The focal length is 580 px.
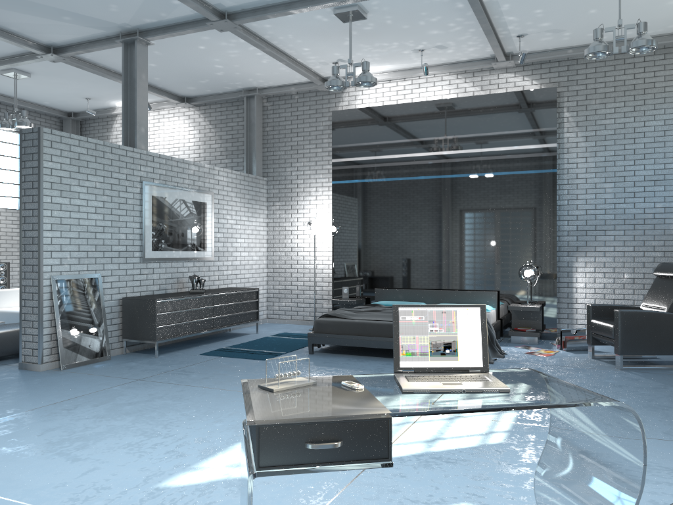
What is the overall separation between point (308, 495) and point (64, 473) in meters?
1.38

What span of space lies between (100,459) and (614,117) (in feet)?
24.4

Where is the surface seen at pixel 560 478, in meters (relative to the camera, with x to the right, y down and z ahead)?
(0.91, 0.92, 2.37)

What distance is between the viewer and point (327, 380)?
227cm

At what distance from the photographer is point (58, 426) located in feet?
13.4

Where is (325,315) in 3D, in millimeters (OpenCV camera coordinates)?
(-133, 777, 7137)

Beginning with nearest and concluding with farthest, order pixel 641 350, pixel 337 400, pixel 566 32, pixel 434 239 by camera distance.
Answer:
pixel 337 400, pixel 641 350, pixel 566 32, pixel 434 239

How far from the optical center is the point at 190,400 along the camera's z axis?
189 inches

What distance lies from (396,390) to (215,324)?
19.6ft

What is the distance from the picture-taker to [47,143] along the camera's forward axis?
238 inches

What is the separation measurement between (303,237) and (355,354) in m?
3.25

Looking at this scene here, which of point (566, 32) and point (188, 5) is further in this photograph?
point (566, 32)

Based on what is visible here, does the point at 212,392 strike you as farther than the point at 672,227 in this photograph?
No

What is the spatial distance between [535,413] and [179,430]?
2.62 metres

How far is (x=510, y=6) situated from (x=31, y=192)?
18.3 ft

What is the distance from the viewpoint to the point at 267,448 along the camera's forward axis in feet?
5.74

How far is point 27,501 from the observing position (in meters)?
2.85

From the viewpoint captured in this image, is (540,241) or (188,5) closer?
(188,5)

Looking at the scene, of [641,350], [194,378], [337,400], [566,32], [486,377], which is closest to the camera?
[337,400]

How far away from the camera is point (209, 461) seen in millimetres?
3397

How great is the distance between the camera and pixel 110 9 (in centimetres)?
668

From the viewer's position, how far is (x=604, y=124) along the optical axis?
7.92 meters

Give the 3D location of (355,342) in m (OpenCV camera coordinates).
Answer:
(0.22, 1.03, 6.70)
